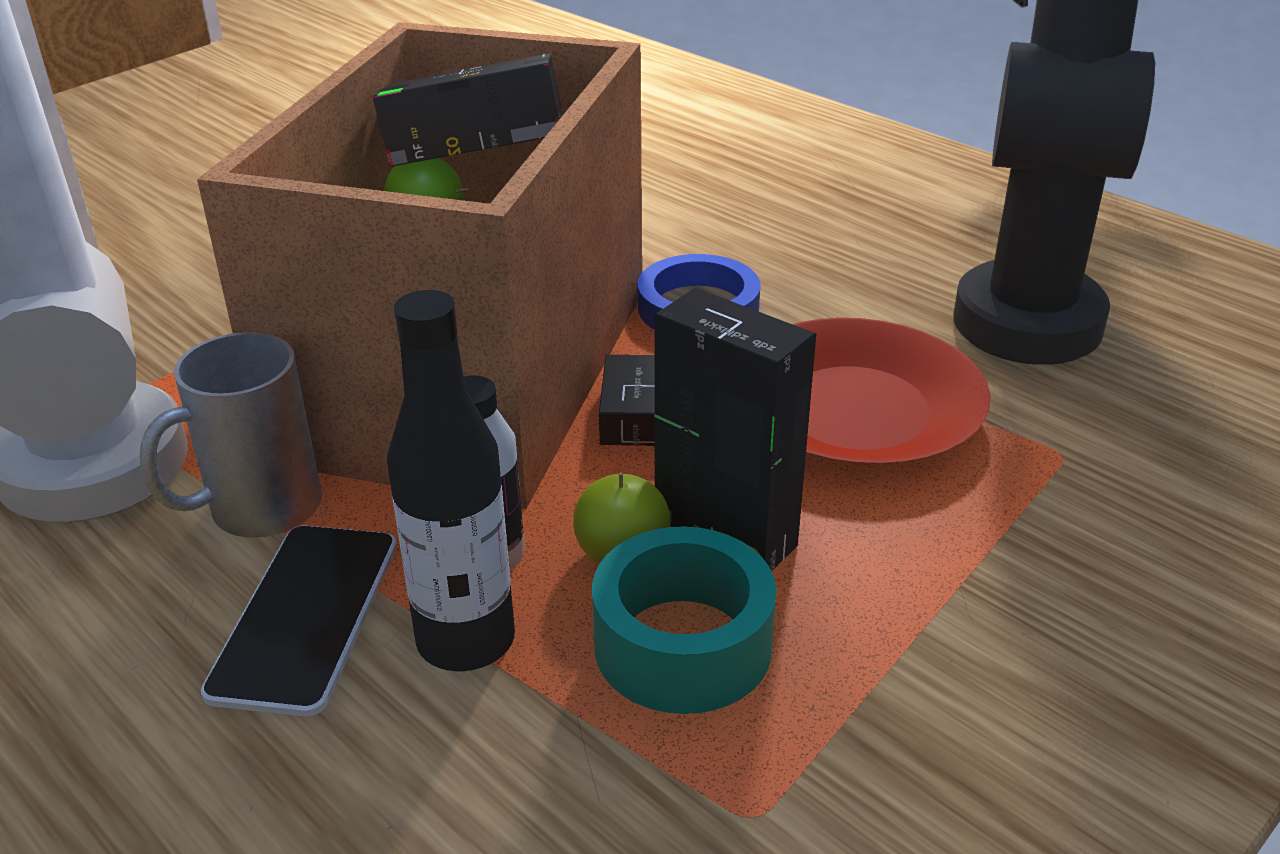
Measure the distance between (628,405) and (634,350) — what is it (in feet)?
0.403

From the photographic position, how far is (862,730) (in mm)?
707

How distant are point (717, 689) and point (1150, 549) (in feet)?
1.047

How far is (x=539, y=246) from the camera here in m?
0.806

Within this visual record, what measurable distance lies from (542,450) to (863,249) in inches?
16.90

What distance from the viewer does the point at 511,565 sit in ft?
2.674

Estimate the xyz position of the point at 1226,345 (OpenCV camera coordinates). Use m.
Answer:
(0.474, -0.066, 1.024)

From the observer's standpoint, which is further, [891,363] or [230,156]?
[891,363]

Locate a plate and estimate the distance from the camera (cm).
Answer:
(889, 392), 96.7 cm

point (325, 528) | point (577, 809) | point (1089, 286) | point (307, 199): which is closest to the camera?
point (577, 809)

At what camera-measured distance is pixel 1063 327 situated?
3.227ft

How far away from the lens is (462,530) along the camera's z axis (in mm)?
683

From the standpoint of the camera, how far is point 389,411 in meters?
0.847

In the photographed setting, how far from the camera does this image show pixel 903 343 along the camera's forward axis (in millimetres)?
998

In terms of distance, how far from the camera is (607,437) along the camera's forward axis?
3.009 feet

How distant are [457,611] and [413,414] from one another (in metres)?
0.127

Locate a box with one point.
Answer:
(468,109)

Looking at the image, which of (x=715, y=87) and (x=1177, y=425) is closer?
(x=1177, y=425)

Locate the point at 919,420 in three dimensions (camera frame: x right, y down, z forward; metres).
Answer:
(0.206, -0.005, 0.937)
